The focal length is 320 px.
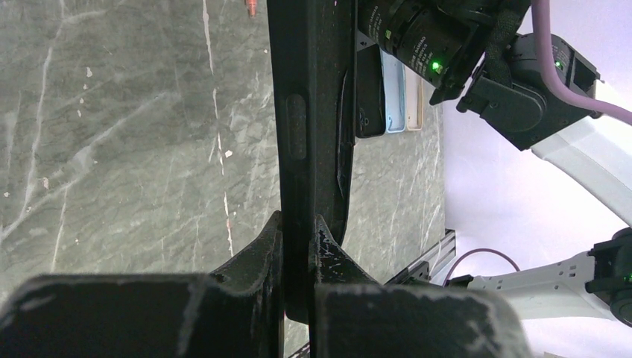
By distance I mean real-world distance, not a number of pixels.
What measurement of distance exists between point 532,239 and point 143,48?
2.683 ft

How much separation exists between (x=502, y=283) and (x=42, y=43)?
56.7 centimetres

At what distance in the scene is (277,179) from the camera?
0.37 m

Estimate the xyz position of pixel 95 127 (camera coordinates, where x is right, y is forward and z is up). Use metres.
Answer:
(-0.161, 0.233, 0.039)

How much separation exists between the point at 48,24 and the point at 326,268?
0.25m

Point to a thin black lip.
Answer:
(345, 142)

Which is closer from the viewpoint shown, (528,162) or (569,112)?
(569,112)

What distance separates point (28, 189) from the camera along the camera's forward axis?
0.679ft

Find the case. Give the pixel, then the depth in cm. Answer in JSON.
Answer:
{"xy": [309, 112], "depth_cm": 8.8}

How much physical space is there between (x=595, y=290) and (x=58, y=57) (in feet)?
1.70

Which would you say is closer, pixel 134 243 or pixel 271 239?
pixel 271 239

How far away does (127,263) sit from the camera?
0.25 m

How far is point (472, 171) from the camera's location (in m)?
0.78

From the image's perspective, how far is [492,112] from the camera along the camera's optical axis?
24.8 cm

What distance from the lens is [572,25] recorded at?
62.1 cm

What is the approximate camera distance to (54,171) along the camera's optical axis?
216mm

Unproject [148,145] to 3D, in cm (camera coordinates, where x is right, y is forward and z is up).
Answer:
(-13.6, 26.2, 2.9)

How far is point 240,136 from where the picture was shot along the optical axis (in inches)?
12.94

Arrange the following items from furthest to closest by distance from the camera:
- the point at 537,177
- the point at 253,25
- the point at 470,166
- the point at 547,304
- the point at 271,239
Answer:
the point at 470,166 > the point at 537,177 > the point at 547,304 > the point at 253,25 > the point at 271,239
